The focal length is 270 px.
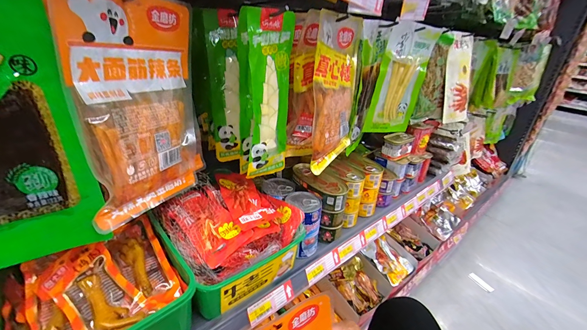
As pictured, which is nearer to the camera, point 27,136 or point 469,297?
point 27,136

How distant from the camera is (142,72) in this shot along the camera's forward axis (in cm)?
31.4

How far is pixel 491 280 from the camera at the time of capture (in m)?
1.21

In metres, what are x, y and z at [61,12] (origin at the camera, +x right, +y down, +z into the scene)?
(-0.195, -0.128, 0.224)

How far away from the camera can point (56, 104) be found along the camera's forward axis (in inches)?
10.07

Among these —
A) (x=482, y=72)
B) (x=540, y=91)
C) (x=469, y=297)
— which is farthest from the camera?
(x=540, y=91)

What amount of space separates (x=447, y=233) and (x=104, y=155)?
3.957 feet

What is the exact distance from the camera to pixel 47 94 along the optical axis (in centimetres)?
24.9

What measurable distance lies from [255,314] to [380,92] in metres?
0.54

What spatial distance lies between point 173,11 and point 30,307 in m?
0.40

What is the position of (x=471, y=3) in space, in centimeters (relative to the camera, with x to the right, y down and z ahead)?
(47.4, -43.0, 71.2)

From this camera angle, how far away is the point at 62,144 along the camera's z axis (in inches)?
10.69

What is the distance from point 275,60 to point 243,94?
7.3cm

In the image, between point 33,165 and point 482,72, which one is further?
point 482,72

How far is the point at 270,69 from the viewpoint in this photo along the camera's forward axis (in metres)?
0.41

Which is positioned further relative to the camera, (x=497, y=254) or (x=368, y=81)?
(x=497, y=254)

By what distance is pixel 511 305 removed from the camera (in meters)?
1.12

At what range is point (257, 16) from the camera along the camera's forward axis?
0.36 meters

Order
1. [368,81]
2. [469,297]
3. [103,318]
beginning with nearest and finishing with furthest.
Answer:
[103,318]
[368,81]
[469,297]

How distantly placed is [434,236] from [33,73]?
49.85 inches

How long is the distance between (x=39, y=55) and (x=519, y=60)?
1.81 metres

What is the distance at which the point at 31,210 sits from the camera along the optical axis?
0.28m

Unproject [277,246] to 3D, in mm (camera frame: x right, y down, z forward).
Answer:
(-28, 137, 451)
